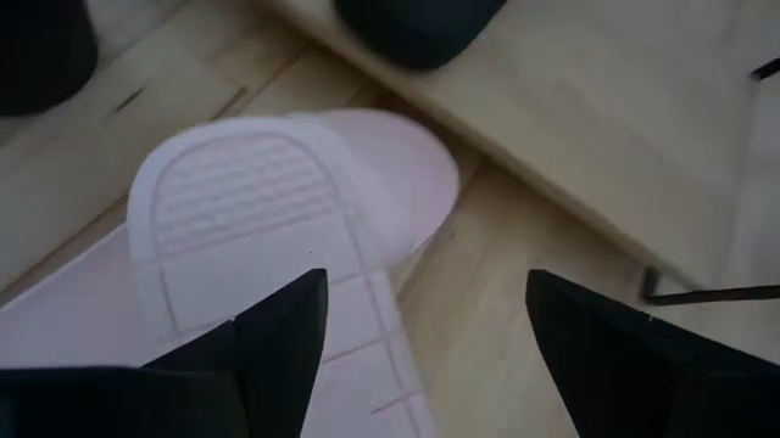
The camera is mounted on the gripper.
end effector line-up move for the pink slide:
5.2 centimeters left / 1.6 centimeters up
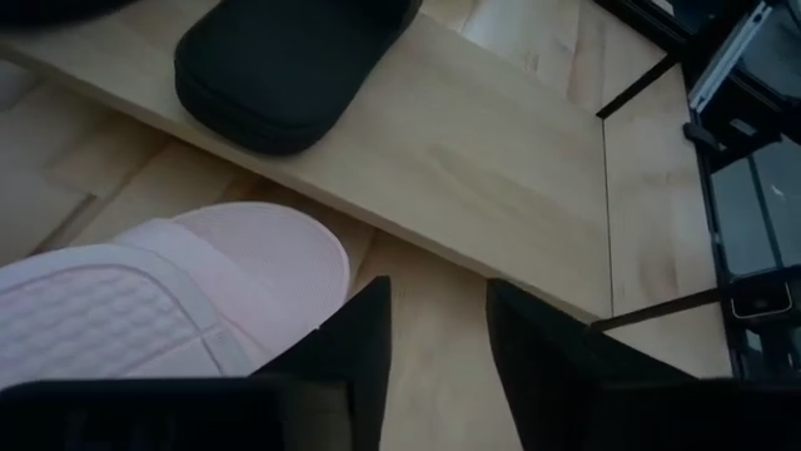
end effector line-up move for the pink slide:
8.1 centimeters left / 1.2 centimeters down
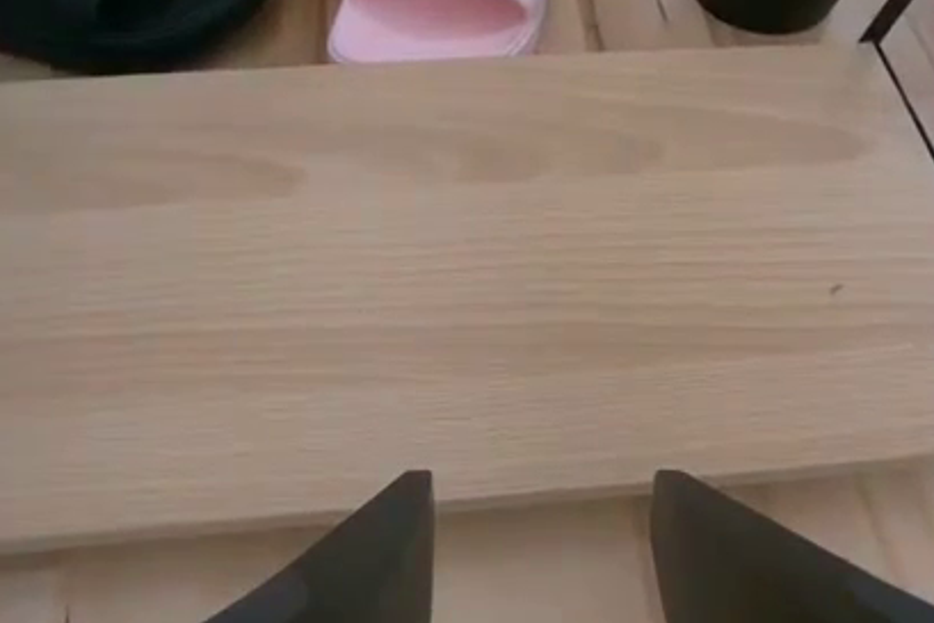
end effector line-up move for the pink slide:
3.5 centimeters left / 9.5 centimeters up
